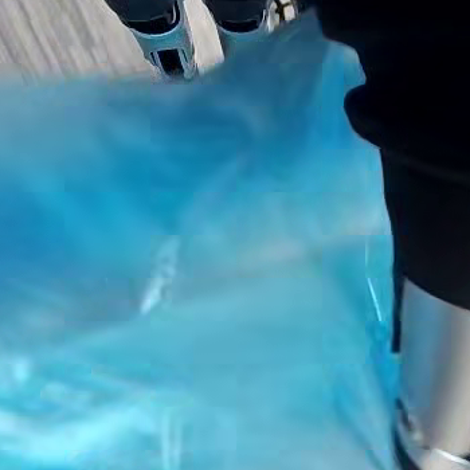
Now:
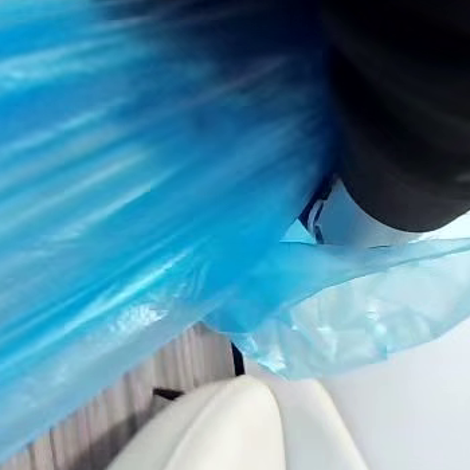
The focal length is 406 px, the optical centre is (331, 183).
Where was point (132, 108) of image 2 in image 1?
moved
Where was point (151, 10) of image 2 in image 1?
moved
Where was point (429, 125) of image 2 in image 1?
on the gripper
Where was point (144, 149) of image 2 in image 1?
moved
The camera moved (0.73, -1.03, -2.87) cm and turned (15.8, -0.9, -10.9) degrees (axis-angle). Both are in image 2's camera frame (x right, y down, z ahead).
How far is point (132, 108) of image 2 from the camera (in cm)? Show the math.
Match in image 1: it moved, so can't triangulate
Estimated depth ~ 8.1 cm
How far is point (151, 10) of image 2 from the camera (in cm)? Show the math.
Match in image 1: it moved, so can't triangulate
Estimated depth ~ 7.5 cm
